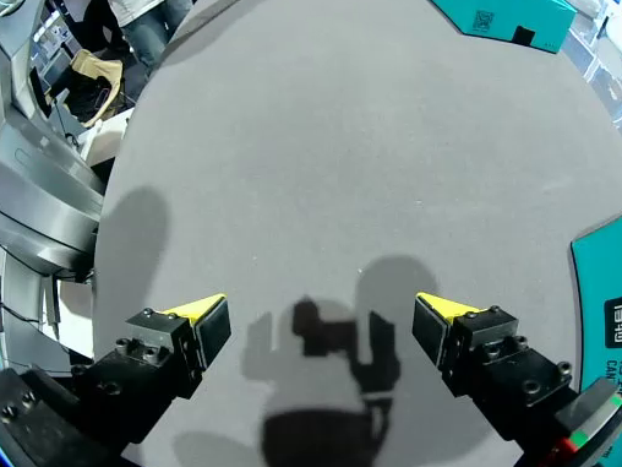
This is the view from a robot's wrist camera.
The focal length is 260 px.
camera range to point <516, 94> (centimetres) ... 25.6
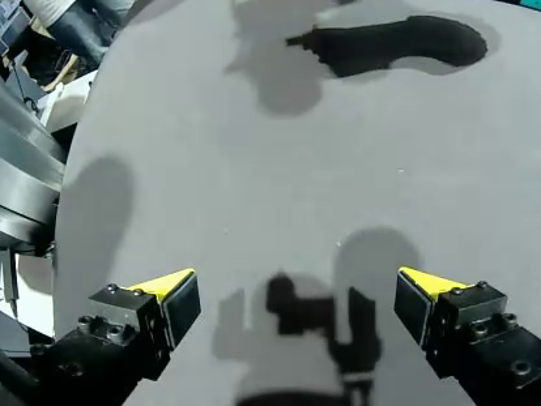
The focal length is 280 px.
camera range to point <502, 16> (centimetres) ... 26.0
